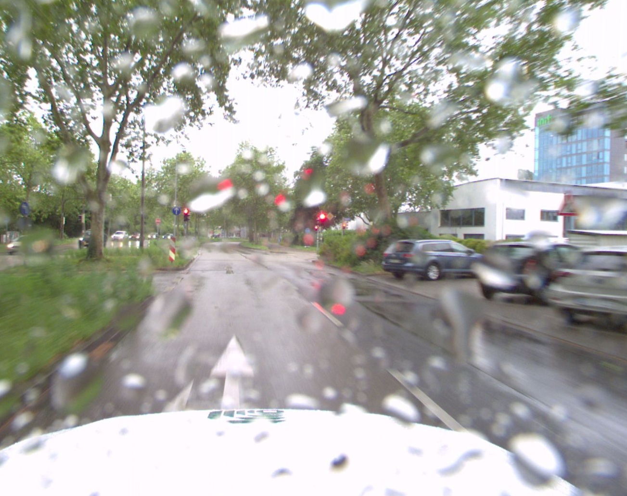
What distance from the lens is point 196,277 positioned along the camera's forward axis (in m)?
16.7

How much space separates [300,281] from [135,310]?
748 centimetres

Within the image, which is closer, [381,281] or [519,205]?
[381,281]

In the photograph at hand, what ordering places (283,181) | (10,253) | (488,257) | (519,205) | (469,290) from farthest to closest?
(283,181), (519,205), (10,253), (469,290), (488,257)

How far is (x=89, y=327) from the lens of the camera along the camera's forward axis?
6.25 meters

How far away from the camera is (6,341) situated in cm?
505

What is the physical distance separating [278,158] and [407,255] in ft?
172

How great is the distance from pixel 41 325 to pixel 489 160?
76.3 ft

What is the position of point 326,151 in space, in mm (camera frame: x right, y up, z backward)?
(1310, 12932, -64203)

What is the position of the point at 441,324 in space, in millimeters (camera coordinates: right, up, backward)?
(2198, -1348, -8892)

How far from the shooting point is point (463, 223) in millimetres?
67507

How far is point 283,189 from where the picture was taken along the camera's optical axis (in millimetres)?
65002

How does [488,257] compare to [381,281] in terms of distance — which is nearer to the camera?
[488,257]

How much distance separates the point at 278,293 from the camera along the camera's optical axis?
39.8 feet

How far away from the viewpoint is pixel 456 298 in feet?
41.8

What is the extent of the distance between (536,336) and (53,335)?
24.1 ft

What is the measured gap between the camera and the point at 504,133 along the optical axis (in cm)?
2115

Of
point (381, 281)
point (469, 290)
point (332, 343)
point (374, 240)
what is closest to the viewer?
point (332, 343)

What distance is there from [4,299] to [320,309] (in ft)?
19.2

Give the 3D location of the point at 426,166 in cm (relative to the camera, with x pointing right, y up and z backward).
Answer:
(521, 390, -2367)

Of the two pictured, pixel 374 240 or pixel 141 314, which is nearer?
pixel 141 314

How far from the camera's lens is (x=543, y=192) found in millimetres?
66049

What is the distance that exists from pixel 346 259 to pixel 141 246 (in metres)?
16.9
